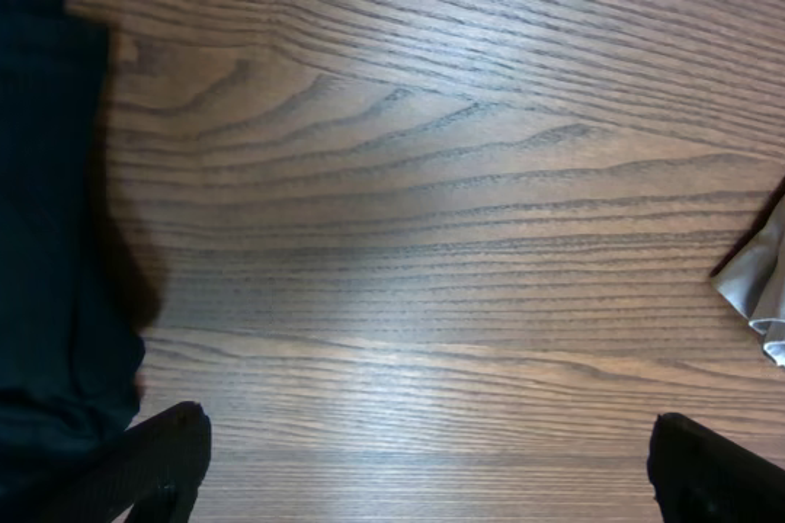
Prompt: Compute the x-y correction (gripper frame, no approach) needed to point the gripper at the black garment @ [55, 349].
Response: You'd move 14.0 centimeters to the left and 3.4 centimeters down.

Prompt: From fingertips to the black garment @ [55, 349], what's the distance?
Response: My estimate: 16.1 centimeters.

